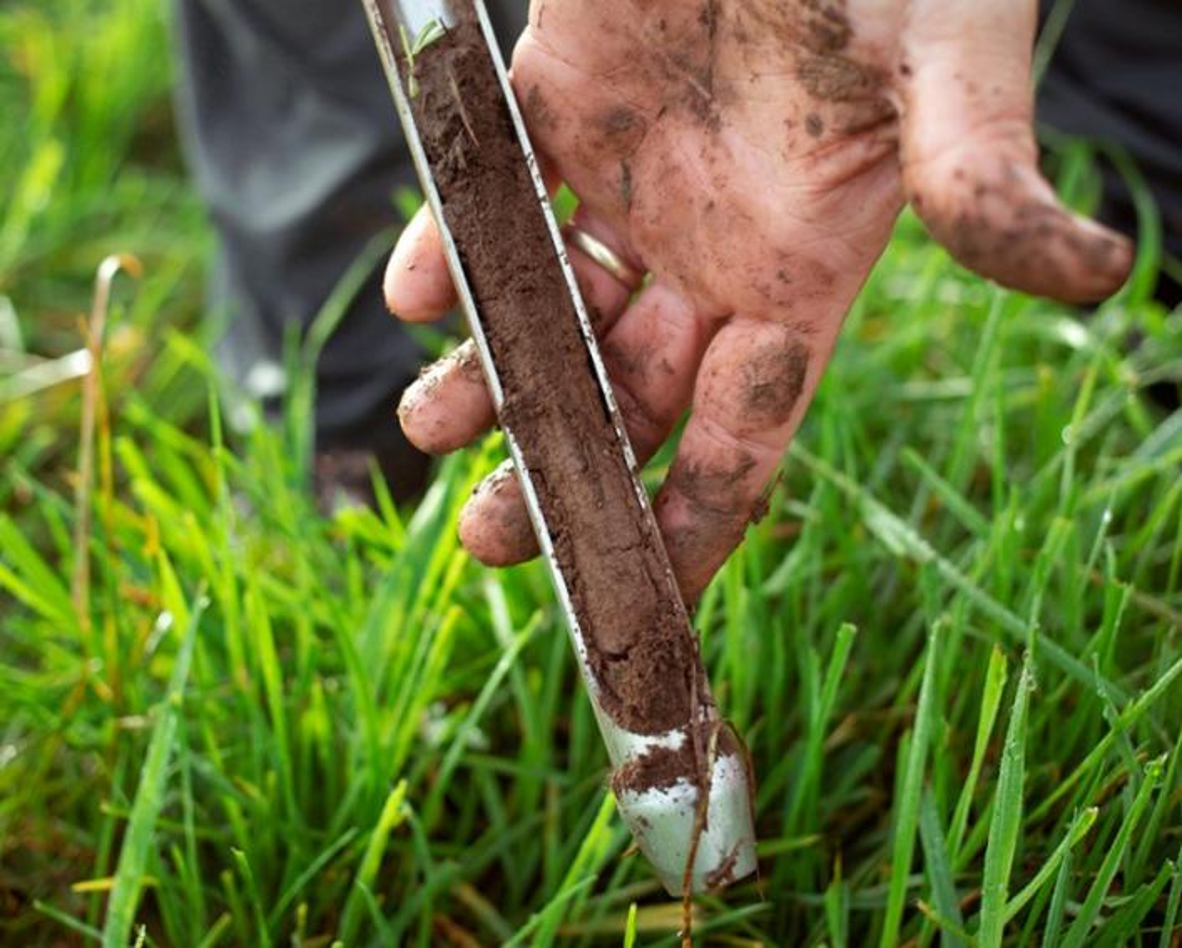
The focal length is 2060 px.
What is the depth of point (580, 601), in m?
0.390
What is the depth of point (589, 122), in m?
0.419
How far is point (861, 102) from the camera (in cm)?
37.9
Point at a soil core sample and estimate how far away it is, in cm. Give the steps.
Location: (554, 398)
Endpoints: (440, 37), (687, 773)
Apparent size = √((687 - 440)² + (773 - 37)²) = 776 px
True size ≈ 15.0 cm
Distance = focal length · true size / apparent size = 2060 · 15.0 / 776 = 39.8 cm
